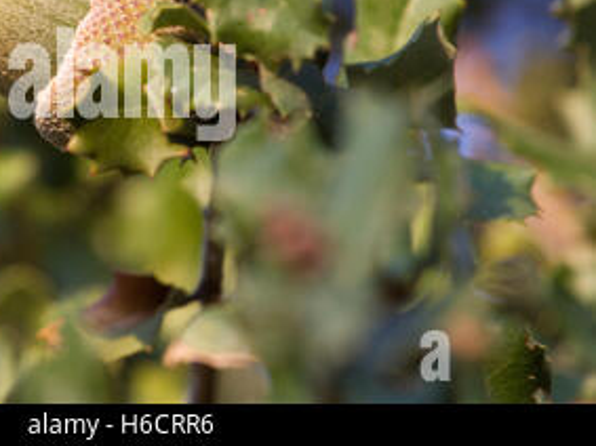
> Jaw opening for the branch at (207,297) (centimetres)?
about 0.3 cm
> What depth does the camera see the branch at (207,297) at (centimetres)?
about 17.3 cm
